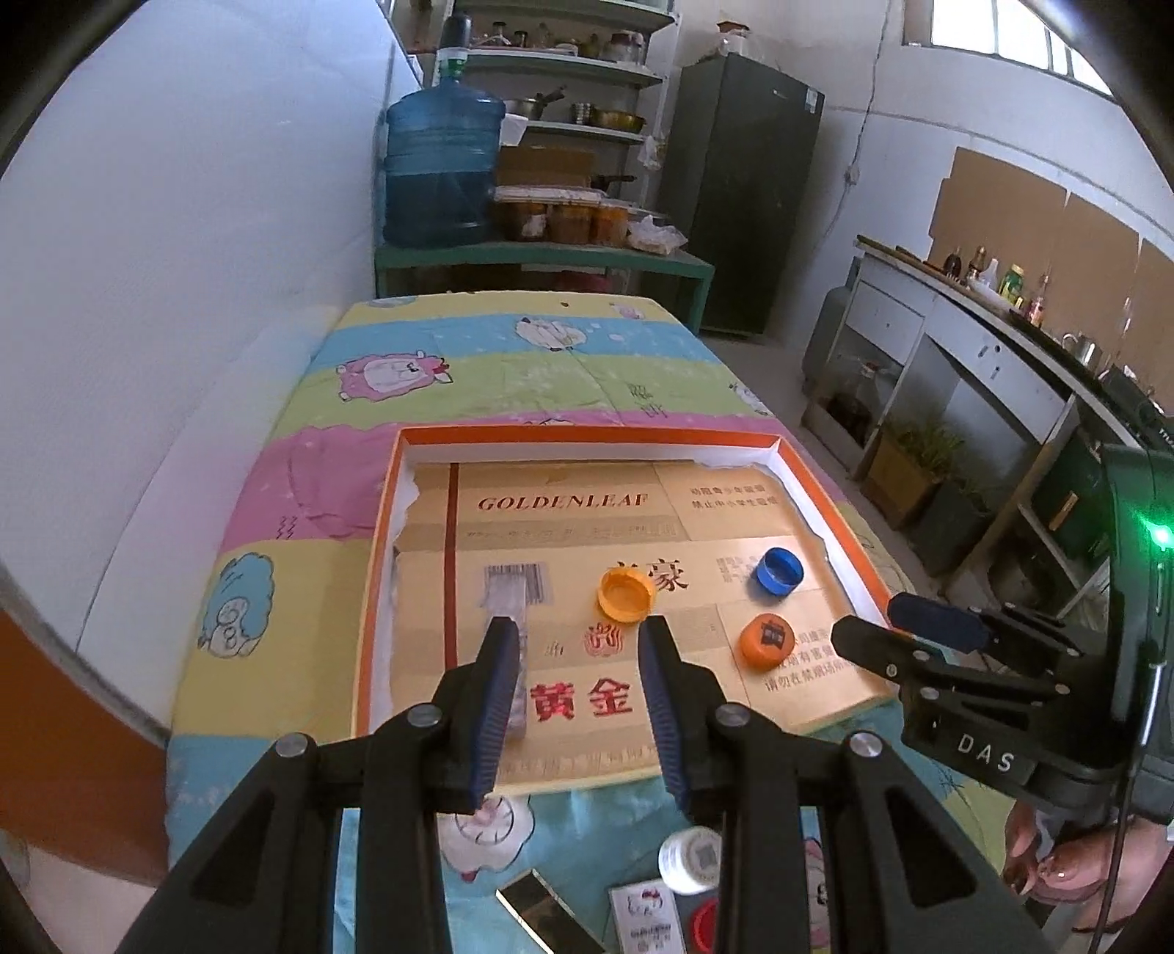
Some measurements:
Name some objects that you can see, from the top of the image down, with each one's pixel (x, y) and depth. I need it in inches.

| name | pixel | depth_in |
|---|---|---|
| blue water jug | [441, 161] | 28.0 |
| green wooden bench | [681, 264] | 37.5 |
| blue bottle cap | [779, 571] | 10.6 |
| shallow cardboard box | [866, 594] | 9.9 |
| orange bottle cap | [626, 595] | 9.4 |
| orange bottle cap | [768, 640] | 8.7 |
| white bottle cap | [689, 860] | 5.3 |

